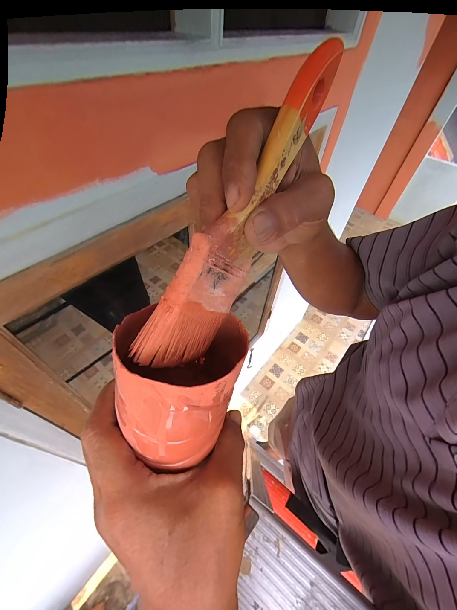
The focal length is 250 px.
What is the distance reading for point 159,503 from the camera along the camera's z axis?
0.15m

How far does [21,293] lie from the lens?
1.118ft

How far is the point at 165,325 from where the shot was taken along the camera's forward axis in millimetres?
137

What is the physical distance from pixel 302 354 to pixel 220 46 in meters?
2.42

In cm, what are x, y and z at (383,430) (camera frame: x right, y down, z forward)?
(14.6, 11.8, 23.7)

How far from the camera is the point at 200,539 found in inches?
5.68

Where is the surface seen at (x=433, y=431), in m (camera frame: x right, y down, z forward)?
(0.145, 0.090, 0.178)

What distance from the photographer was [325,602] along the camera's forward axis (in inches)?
7.48

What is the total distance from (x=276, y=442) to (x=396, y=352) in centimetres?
50.6

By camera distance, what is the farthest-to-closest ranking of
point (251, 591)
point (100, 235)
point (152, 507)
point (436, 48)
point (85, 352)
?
point (85, 352), point (436, 48), point (100, 235), point (251, 591), point (152, 507)

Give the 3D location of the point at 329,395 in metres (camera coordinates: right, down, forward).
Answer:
(0.149, 0.134, 0.373)

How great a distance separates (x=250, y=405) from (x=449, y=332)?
2128 millimetres

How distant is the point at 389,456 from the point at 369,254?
0.23 meters

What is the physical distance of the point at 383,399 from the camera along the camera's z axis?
9.40 inches

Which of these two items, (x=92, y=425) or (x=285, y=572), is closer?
(x=92, y=425)

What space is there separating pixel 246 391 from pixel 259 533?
7.046 feet

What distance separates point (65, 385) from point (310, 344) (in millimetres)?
2421

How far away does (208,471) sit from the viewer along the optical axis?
6.60 inches

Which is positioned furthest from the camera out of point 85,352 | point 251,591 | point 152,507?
point 85,352

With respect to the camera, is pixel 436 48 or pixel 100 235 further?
pixel 436 48

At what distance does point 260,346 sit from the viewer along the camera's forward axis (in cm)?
264.9

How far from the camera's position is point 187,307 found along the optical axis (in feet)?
0.46

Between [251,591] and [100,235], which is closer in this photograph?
[251,591]
